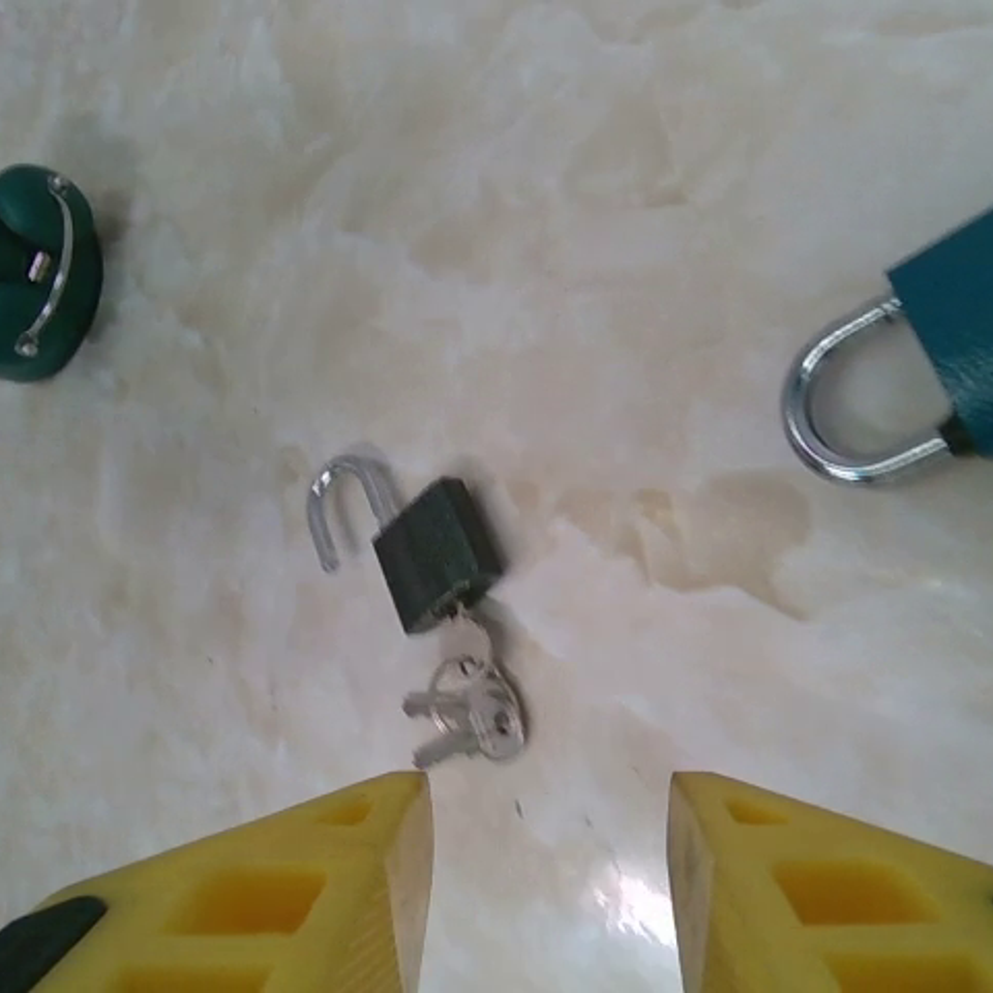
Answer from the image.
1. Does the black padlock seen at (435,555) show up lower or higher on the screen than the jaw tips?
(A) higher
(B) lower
(A) higher
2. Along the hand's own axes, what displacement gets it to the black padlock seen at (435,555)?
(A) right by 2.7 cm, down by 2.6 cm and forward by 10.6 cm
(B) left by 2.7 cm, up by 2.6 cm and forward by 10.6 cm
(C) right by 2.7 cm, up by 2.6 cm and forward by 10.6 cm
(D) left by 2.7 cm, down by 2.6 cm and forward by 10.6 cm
(D) left by 2.7 cm, down by 2.6 cm and forward by 10.6 cm
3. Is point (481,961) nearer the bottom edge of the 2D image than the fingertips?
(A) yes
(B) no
(A) yes
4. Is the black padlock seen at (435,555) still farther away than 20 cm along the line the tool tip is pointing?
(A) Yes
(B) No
(B) No
